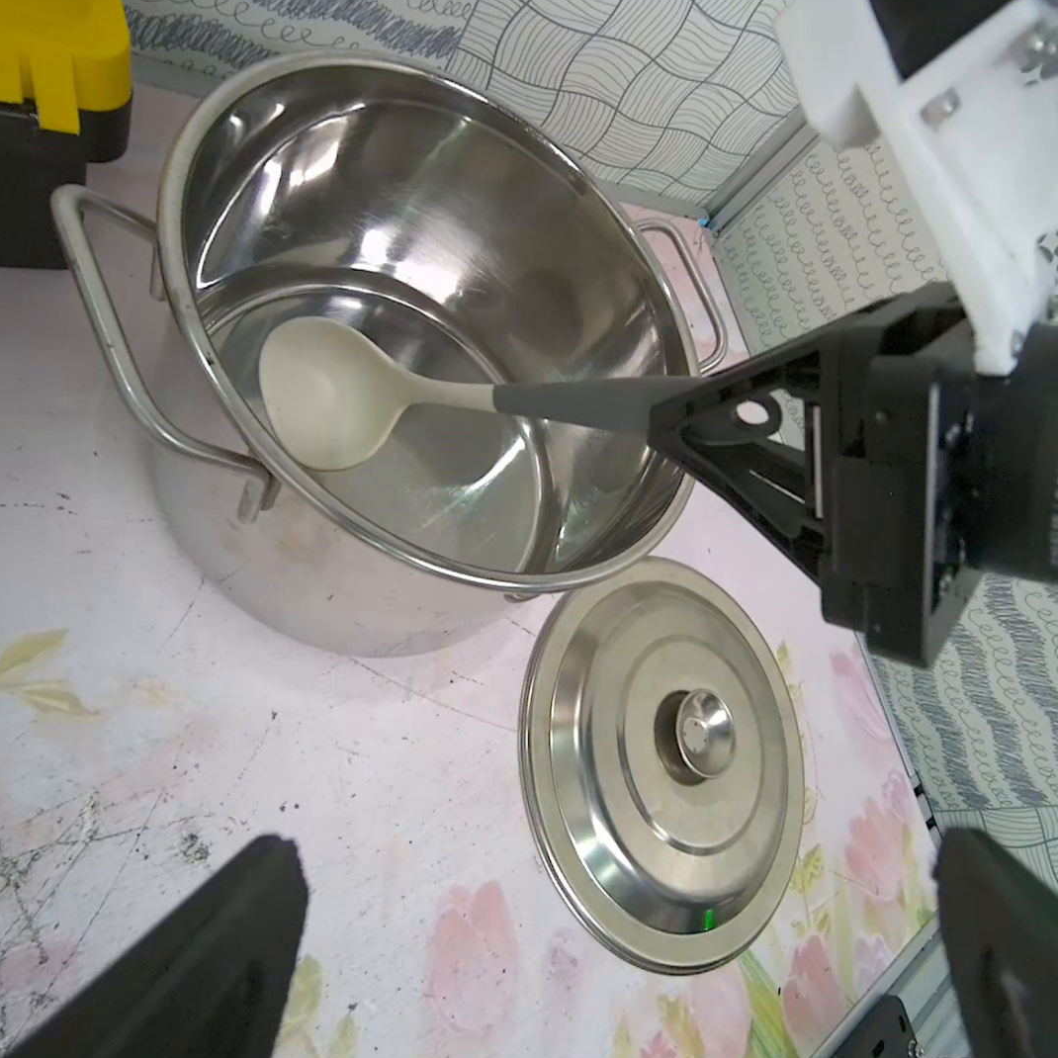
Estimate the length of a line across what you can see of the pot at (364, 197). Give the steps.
Real span: about 24.5 cm
Edges: (290, 56), (519, 600)
Span in pixels = sqrt((519 - 290)^2 + (600 - 56)^2) = 590 px
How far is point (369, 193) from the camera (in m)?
0.40
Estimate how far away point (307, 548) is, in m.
0.27
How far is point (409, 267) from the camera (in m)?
0.46
